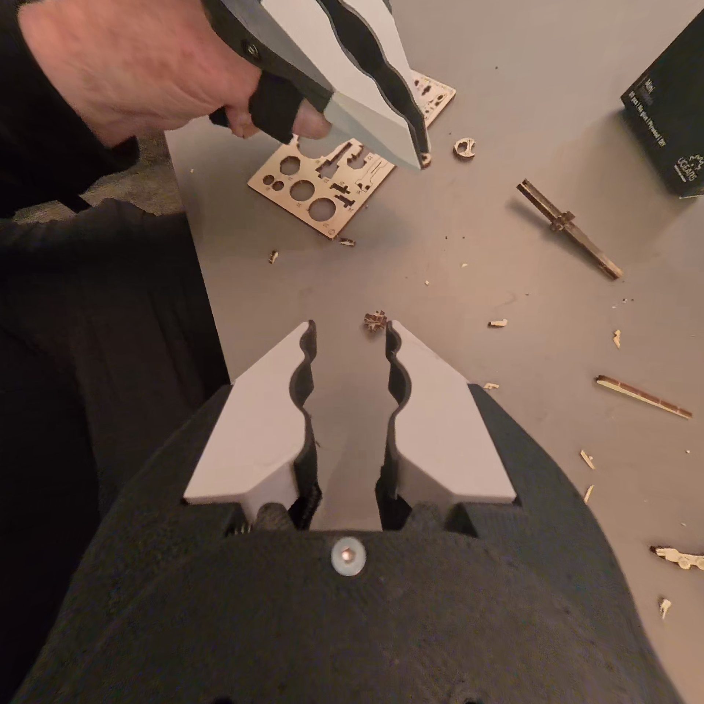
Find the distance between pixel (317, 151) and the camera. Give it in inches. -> 10 in
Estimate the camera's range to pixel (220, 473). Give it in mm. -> 66 mm
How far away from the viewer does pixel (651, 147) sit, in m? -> 0.21 m
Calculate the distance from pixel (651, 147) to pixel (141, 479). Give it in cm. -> 34 cm
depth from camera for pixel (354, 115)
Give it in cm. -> 15 cm
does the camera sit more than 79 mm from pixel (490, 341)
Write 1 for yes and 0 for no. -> 1
